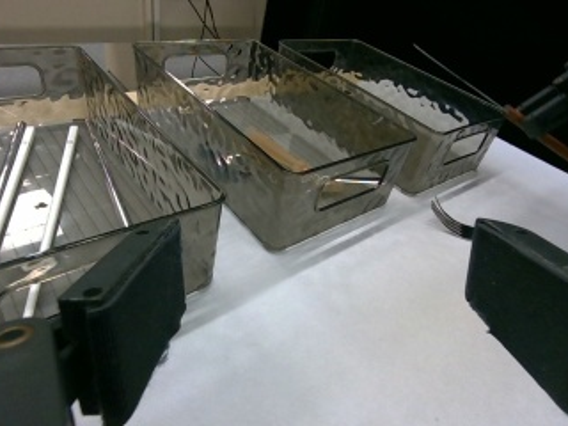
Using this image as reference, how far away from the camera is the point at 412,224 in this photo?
36.8 centimetres

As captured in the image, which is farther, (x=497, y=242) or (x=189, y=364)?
(x=189, y=364)

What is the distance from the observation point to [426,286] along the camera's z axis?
1.005 feet

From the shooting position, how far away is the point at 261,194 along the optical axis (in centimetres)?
28.7

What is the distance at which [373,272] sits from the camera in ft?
1.01

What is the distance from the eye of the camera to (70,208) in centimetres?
30.1

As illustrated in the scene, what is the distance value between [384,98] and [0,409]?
0.59 m

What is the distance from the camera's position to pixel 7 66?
336mm

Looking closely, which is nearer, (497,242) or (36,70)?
(497,242)

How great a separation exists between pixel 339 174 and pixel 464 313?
143 millimetres

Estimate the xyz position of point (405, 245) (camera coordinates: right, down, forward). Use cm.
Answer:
(10.9, 2.9, 34.1)

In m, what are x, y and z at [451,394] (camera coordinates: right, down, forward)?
(0.105, 0.114, 0.236)

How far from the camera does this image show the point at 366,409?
221 mm

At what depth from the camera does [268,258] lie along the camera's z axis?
0.30m

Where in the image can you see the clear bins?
(293,151)

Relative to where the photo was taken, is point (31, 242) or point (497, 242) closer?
point (497, 242)

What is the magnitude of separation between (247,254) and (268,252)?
17 mm

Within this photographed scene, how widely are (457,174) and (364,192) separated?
18.0 centimetres
